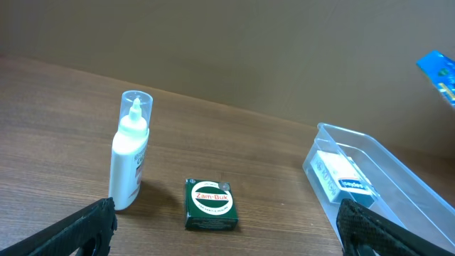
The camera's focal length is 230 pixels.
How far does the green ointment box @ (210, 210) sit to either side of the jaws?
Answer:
Left by 21 mm.
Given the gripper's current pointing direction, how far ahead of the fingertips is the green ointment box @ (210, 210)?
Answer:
139 mm.
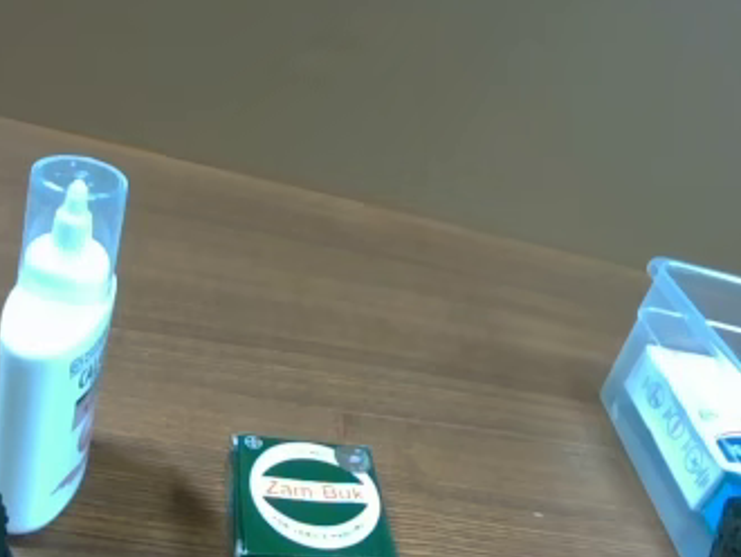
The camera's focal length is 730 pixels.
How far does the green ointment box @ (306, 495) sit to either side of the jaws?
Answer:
Left by 24 mm.
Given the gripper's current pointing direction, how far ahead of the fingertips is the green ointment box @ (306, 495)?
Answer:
155 mm.
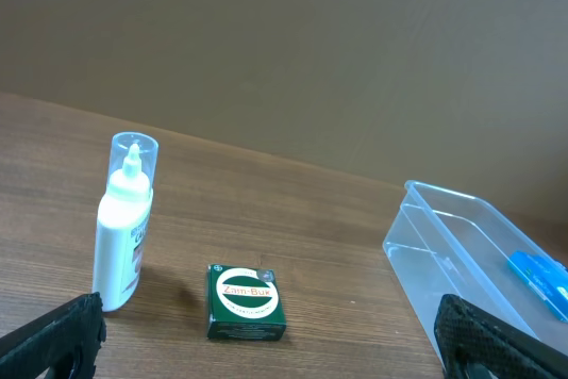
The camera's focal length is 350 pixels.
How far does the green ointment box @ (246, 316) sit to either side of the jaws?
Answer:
Left by 21 mm.
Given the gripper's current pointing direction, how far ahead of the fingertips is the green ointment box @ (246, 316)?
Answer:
135 mm.
